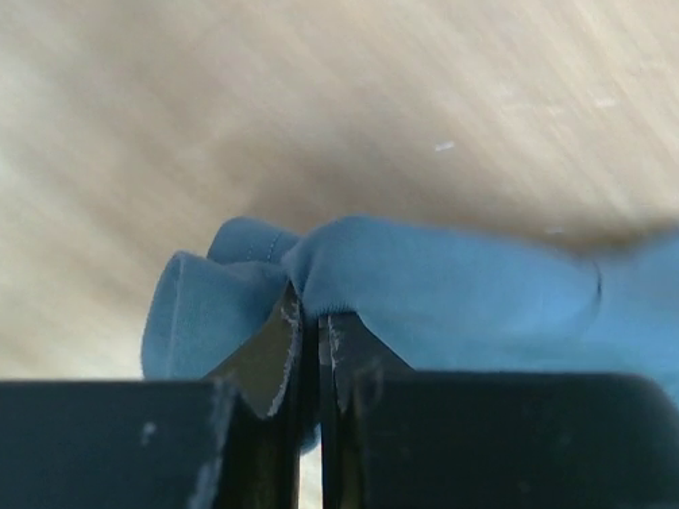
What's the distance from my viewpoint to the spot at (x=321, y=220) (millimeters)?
238
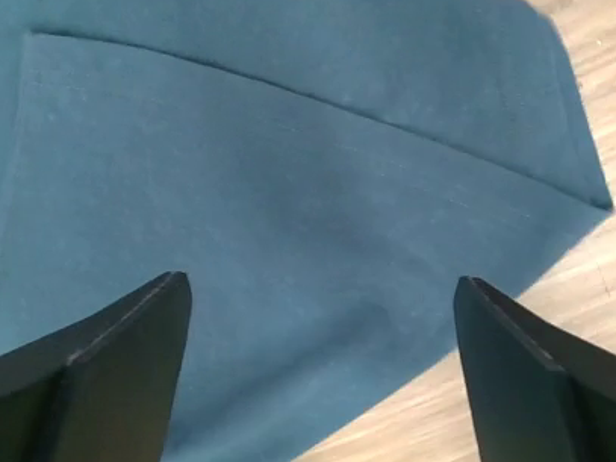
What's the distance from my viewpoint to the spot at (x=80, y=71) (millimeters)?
262
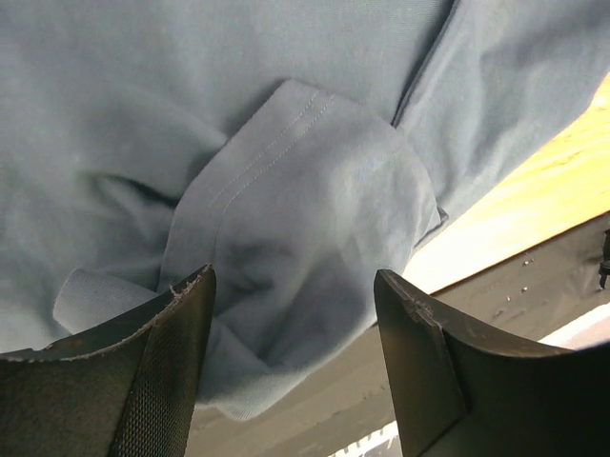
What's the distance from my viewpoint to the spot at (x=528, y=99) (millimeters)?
209
